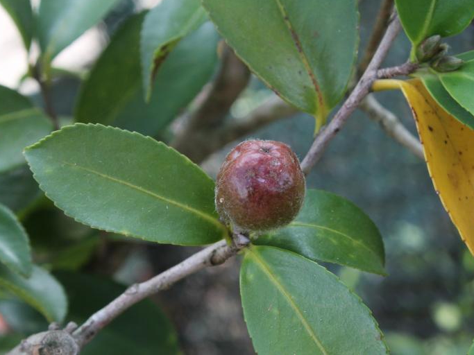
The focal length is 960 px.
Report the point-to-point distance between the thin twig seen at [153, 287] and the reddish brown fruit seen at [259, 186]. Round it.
0.05 metres
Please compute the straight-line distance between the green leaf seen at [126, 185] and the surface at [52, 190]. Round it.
0.02 metres
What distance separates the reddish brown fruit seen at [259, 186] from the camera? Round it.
0.28 metres
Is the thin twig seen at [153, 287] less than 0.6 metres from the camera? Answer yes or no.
yes
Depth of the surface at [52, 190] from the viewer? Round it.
0.29 metres
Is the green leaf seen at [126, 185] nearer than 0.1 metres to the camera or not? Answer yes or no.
no
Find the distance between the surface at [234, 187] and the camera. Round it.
0.28 metres
